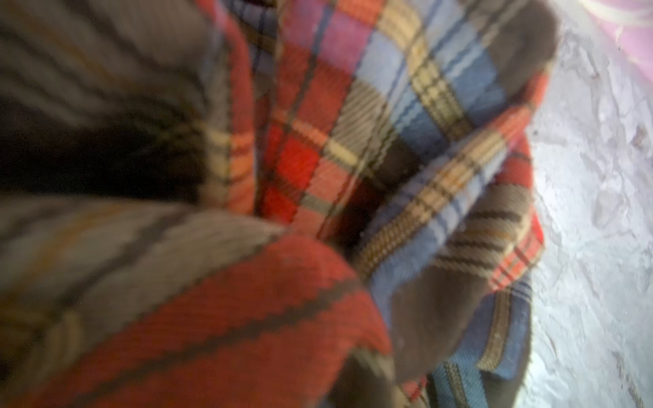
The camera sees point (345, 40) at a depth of 4.7 centimetres.
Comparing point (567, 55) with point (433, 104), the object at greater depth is point (567, 55).
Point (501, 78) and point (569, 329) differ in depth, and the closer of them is point (501, 78).
